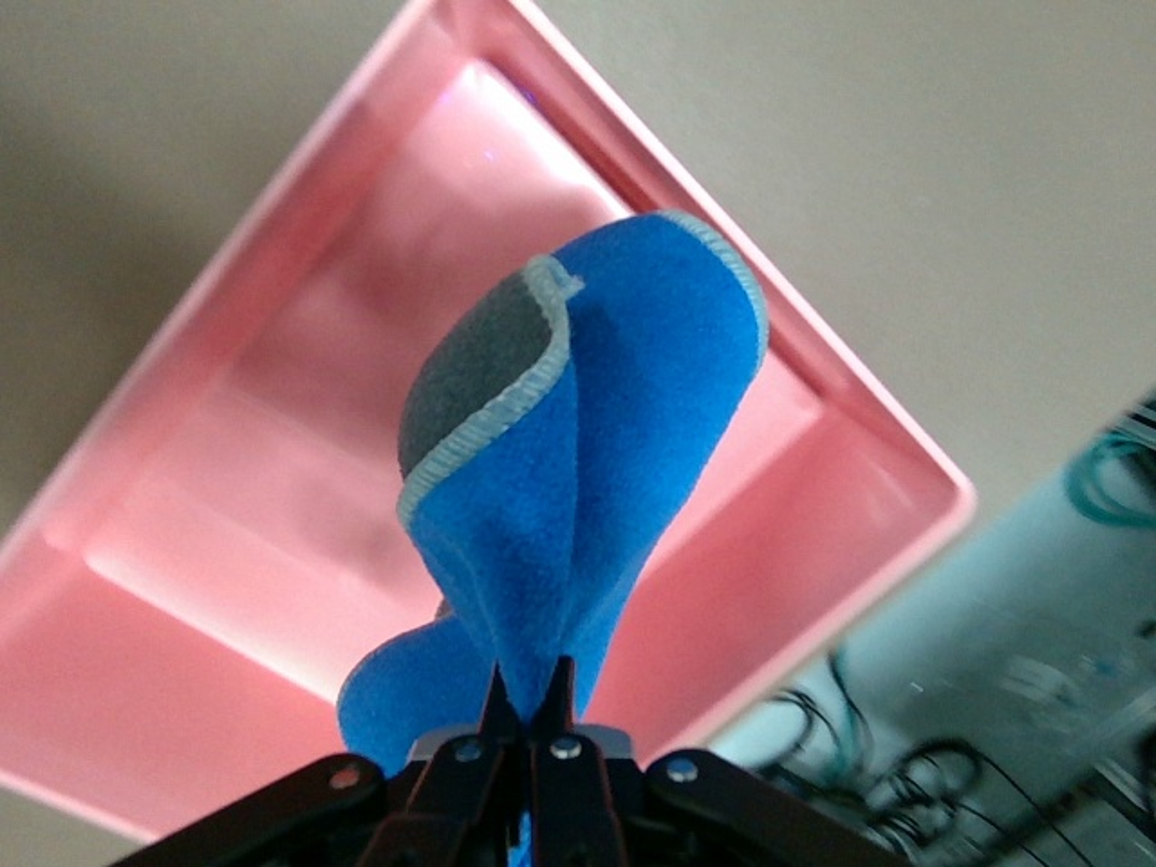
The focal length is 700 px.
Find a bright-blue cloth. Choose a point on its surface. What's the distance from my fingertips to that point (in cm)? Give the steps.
Where the fingertips would meet: pixel (536, 690), depth ≈ 16.4 cm
Bright-blue cloth: pixel (568, 414), depth ≈ 14.1 cm
Forward = object depth − fingertip depth = 14.1 − 16.4 = -2.3 cm
Right of the fingertips ≈ 0.8 cm
Down from the fingertips ≈ -6.4 cm
Straight-line distance = √(forward² + right² + down²) = √((-2.3)² + 0.8² + (-6.4)²) = 6.8 cm
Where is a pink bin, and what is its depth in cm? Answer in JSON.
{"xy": [210, 559], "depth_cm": 33.8}
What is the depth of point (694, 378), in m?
0.162
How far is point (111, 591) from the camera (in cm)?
33.3
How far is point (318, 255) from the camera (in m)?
0.288
